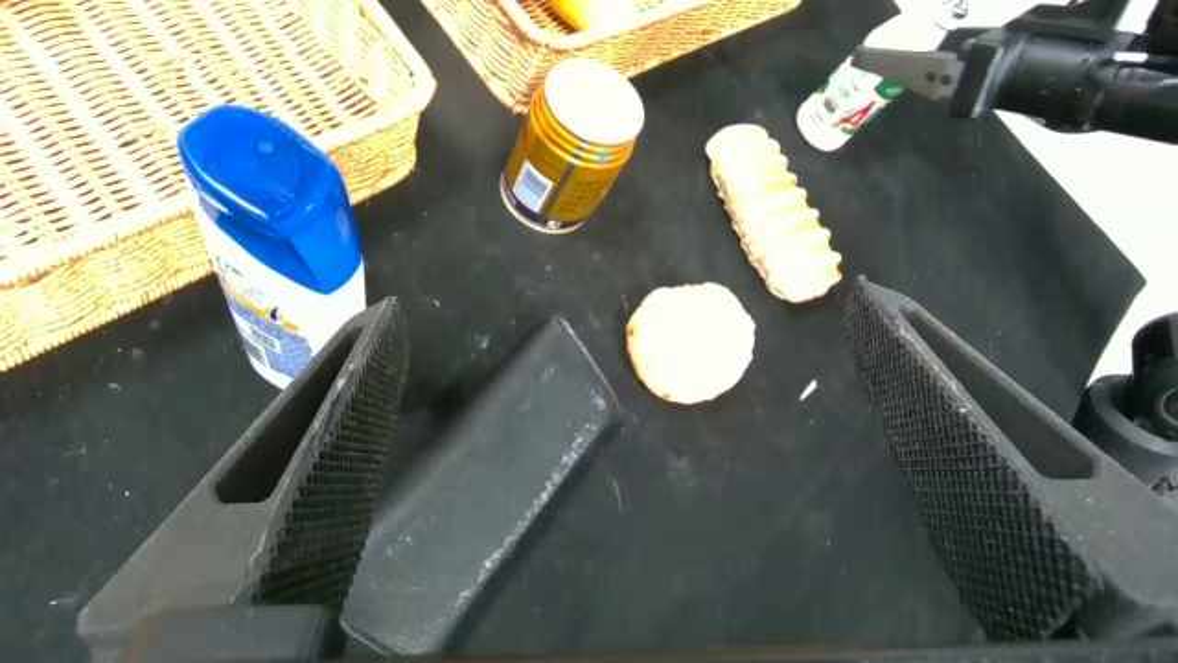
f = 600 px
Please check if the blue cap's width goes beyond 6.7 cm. No.
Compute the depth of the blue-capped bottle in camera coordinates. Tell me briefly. Its depth is about 16.6 cm.
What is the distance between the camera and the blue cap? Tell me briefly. The depth is 16.7 cm.
